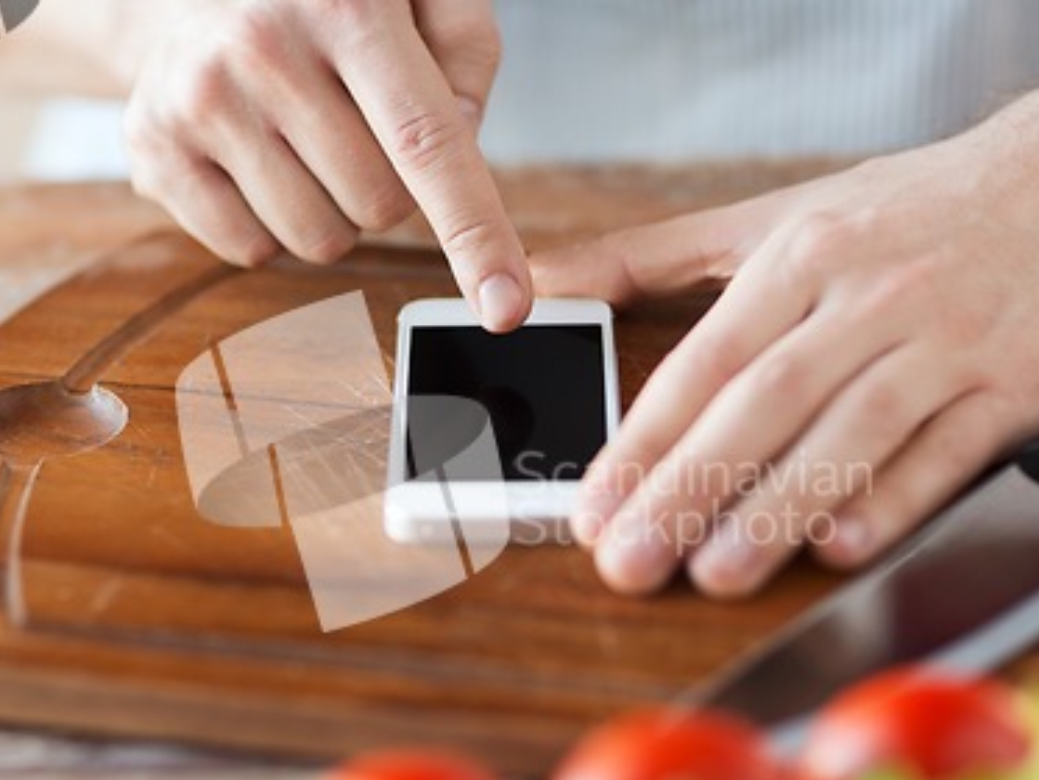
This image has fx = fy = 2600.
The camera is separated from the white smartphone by 71.4 centimetres.
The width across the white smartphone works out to 6.1 centimetres.
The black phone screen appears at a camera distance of 72.6 centimetres.
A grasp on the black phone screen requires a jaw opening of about 5.5 centimetres.
